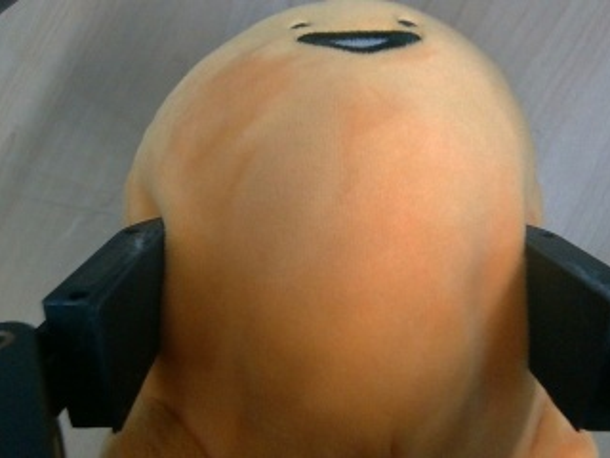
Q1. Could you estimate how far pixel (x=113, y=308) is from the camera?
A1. About 7.0 centimeters.

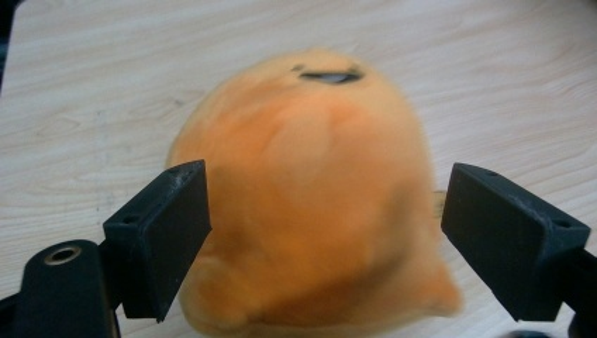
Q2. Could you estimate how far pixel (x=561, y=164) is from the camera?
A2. About 21.6 centimeters.

